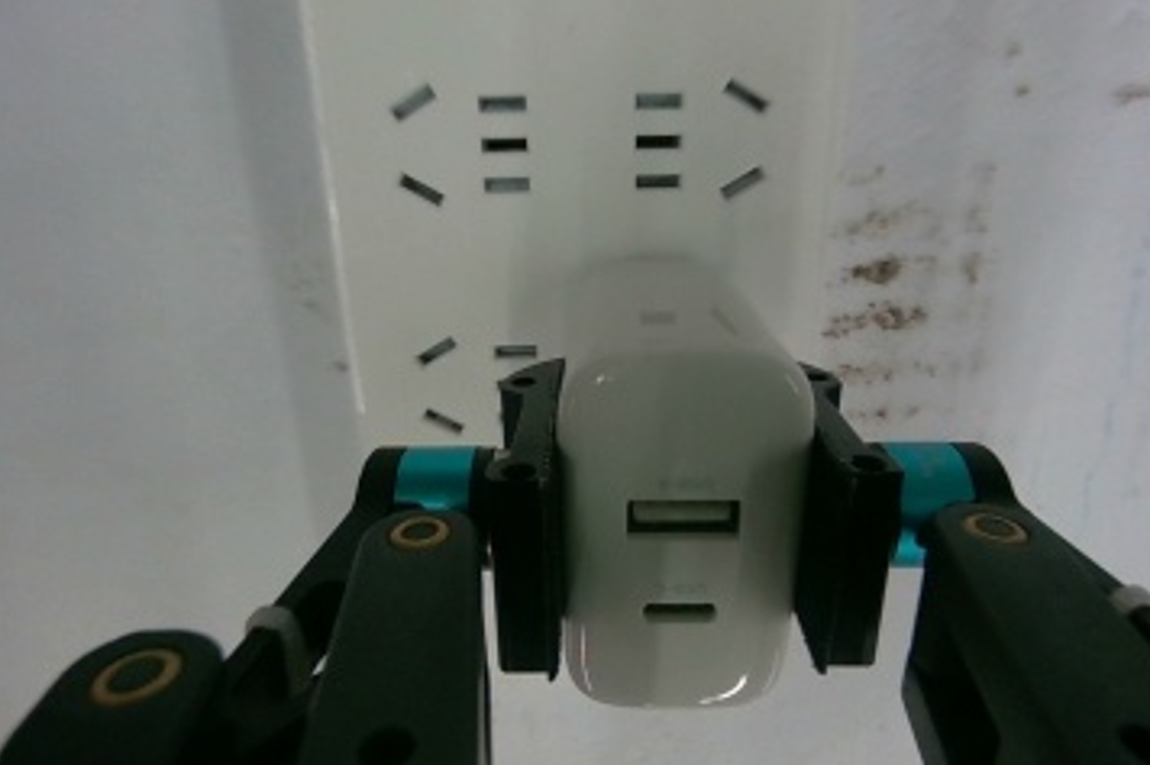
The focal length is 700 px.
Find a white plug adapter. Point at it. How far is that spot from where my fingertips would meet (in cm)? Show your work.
Where the fingertips would meet: pixel (645, 417), depth ≈ 11.2 cm
White plug adapter: pixel (683, 405), depth ≈ 7.9 cm
Forward = object depth - fingertip depth = 7.9 - 11.2 = -3.3 cm
Right of the fingertips ≈ 0.2 cm
Down from the fingertips ≈ -0.3 cm
Total distance = √(forward² + right² + down²) = √((-3.3)² + 0.2² + (-0.3)²) = 3.3 cm
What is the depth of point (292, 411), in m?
0.158
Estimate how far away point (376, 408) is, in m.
0.128
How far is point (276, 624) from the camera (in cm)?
6.6
